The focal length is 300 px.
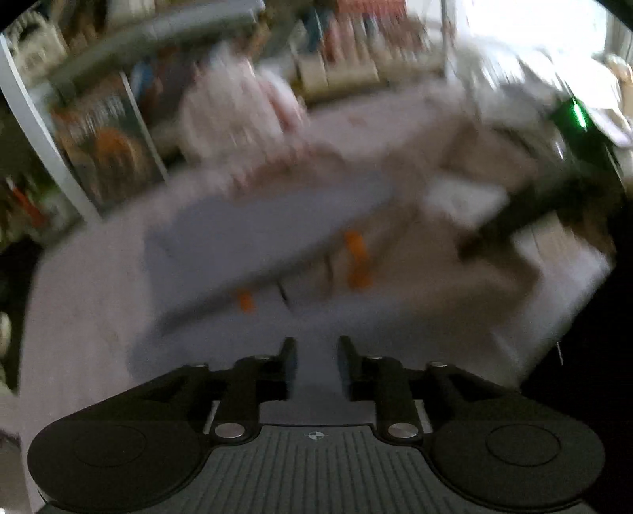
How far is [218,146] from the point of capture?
1.524 ft

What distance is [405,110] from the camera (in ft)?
1.68

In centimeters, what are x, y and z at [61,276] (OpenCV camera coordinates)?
(-46.3, 0.7, 38.9)

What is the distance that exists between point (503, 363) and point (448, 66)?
74.3 cm

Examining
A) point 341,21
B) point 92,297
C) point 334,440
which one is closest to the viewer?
point 334,440

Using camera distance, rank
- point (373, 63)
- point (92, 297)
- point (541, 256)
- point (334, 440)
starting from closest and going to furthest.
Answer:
point (334, 440), point (541, 256), point (92, 297), point (373, 63)

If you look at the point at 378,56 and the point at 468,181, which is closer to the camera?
the point at 468,181

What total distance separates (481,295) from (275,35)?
623mm

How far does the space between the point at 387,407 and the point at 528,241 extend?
0.33 meters

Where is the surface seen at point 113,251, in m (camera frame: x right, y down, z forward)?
(-0.327, -0.035, 0.395)

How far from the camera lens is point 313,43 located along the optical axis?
1.680ft

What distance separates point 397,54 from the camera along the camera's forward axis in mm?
569

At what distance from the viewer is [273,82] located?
43.8 cm

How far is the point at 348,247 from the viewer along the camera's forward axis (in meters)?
0.31

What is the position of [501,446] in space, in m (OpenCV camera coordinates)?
(0.040, 0.038, 0.047)

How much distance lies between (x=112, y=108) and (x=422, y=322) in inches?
22.04

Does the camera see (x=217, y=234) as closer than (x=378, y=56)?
Yes

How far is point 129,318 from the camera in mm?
310

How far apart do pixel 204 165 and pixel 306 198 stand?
24.8 centimetres

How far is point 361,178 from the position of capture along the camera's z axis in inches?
15.01

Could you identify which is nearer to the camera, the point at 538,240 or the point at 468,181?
the point at 538,240

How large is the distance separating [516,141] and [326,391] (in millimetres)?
533

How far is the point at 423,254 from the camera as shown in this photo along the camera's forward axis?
290 millimetres
